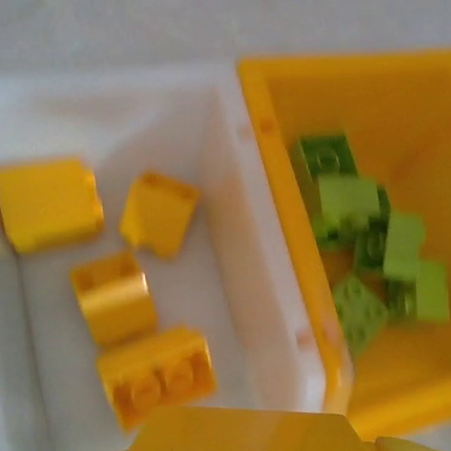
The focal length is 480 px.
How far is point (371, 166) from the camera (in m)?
0.295
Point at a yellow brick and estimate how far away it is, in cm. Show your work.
Location: (50, 204)
Edge pixels: (1, 211), (96, 190)
Size in pixels = √((96 − 1)² + (211 − 190)²) = 97 px
Physical size ≈ 4.2 cm
Depth = focal length × physical size ÷ size in pixels = 480 × 4.2 ÷ 97 = 20.8 cm
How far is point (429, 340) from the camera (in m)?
0.276
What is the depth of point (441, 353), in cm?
27.5
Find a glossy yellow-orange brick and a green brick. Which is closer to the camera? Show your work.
Glossy yellow-orange brick: at (117, 305), depth ≈ 21.5 cm
Green brick: at (404, 238), depth ≈ 23.7 cm
Comparison: 21.5 < 23.7
Answer: glossy yellow-orange brick
